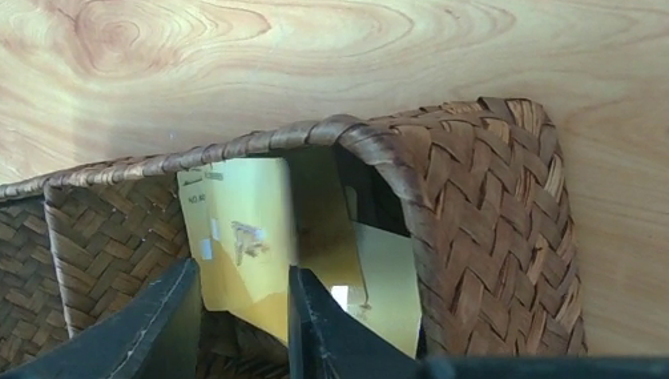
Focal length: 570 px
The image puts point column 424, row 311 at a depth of 10.6 centimeters.
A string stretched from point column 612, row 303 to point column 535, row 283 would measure 3.2 centimeters.
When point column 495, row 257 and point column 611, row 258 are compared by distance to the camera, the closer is point column 495, row 257.
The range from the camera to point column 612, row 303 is 16.3 centimeters.
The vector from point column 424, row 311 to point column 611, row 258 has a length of 8.0 centimeters.
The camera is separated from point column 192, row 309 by 13.5 centimeters.
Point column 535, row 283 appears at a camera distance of 14.6 centimeters.
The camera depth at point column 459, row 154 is 12.3 centimeters.
